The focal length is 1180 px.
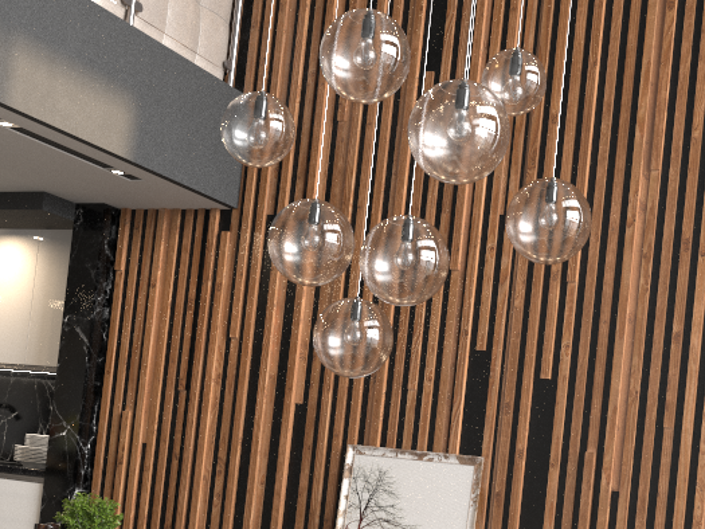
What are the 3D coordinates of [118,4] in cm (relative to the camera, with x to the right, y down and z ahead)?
(-107, -117, 569)

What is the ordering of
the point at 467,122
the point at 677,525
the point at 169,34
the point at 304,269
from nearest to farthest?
the point at 467,122, the point at 304,269, the point at 677,525, the point at 169,34

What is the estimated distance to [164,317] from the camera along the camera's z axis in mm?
6469

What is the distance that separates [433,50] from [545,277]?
1.33 m

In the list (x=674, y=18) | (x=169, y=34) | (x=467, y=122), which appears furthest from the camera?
(x=169, y=34)

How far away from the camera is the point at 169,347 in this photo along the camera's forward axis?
644 centimetres

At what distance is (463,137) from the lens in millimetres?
2667

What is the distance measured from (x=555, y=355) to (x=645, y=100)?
48.1 inches

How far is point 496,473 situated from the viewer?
5411 millimetres

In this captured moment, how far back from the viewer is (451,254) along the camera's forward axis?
5714 mm

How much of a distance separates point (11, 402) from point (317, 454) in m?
2.59

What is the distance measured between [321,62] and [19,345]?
461 centimetres

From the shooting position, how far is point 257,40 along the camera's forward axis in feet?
21.5

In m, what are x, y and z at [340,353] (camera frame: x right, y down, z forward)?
(-0.04, 0.26, 3.40)

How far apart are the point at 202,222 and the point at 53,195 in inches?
32.9

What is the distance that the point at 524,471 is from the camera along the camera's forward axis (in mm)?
5357

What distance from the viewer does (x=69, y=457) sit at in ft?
21.1

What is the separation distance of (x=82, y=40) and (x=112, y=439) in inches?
87.7

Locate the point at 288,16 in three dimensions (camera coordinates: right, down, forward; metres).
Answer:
(-0.33, -1.29, 6.49)

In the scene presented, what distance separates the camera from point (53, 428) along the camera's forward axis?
6522mm

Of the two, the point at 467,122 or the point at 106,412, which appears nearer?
the point at 467,122

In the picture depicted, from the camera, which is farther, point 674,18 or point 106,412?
point 106,412

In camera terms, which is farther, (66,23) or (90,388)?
(90,388)
